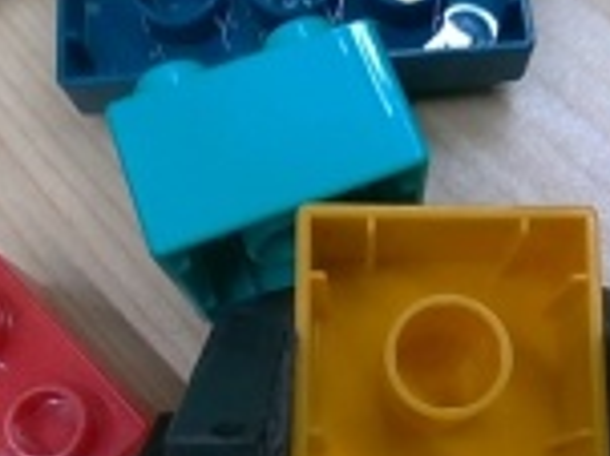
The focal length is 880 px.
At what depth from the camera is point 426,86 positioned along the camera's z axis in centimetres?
12.5

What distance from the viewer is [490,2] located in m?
0.125

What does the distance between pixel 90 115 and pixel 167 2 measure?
0.020 metres

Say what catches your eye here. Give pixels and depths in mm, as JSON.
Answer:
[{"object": "teal brick", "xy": [264, 163], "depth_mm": 95}, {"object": "upturned yellow brick", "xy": [450, 361], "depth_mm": 86}]

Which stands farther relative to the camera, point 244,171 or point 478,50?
point 478,50

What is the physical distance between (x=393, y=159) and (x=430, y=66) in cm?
3.5

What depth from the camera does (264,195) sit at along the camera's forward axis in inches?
3.72

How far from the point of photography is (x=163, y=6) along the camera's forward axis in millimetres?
128

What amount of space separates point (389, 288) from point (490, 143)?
1.82 inches

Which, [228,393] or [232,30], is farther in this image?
[232,30]

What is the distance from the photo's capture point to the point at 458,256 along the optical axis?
0.288 ft

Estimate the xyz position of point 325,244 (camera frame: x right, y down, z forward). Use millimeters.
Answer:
(2, 2, 86)

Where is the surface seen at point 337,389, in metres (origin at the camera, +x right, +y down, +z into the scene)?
(0.003, 0.016, 0.088)

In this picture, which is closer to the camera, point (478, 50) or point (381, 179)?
point (381, 179)

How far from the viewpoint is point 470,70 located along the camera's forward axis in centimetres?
12.2

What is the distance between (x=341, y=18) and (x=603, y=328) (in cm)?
6.3

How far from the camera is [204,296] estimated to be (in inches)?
3.56

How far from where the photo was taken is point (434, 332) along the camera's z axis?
84 millimetres
